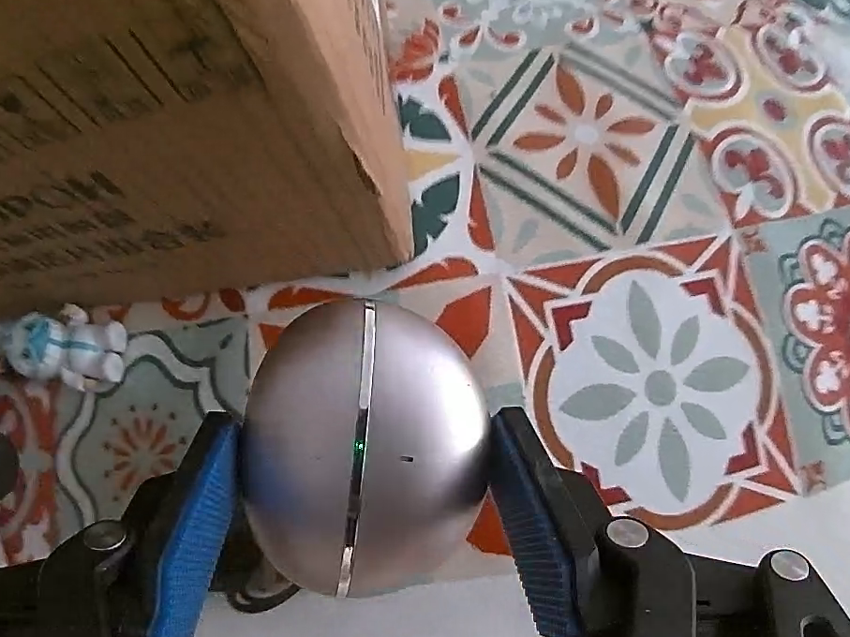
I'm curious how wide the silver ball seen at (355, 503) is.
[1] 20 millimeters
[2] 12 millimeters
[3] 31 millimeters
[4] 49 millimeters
4
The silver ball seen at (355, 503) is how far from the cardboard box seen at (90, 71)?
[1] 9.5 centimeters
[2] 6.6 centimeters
1
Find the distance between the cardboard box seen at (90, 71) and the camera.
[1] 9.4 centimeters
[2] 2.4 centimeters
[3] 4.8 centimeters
1
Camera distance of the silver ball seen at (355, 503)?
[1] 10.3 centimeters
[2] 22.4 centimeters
1
